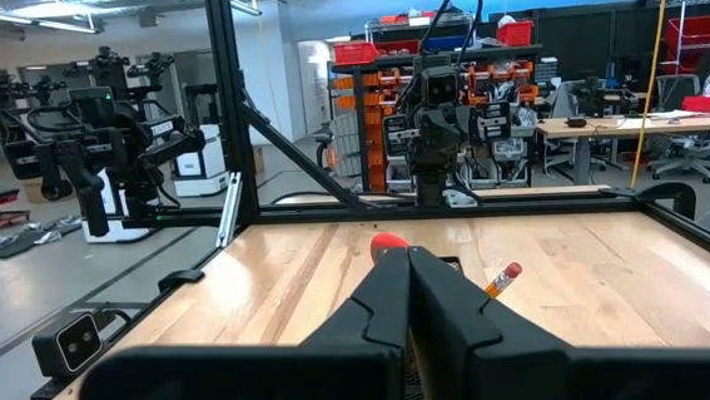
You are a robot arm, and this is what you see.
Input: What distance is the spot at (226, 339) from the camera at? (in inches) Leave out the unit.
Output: 17.0
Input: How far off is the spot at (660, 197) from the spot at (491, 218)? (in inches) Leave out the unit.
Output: 10.7
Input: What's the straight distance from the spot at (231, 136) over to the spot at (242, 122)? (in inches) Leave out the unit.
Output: 1.3
